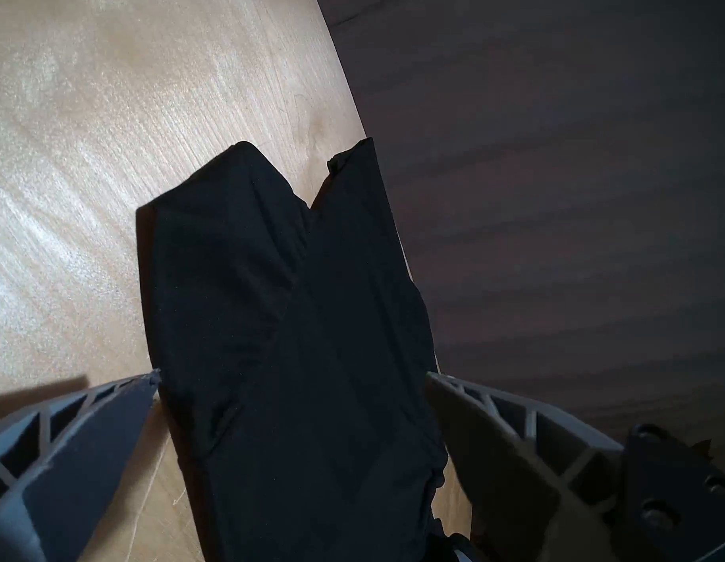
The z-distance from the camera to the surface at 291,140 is 0.323 m.
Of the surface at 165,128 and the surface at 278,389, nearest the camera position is the surface at 165,128.
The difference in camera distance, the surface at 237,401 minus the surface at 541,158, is -0.844 m.
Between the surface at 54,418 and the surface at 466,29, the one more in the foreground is the surface at 54,418.
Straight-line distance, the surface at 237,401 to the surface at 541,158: 1.076 m.
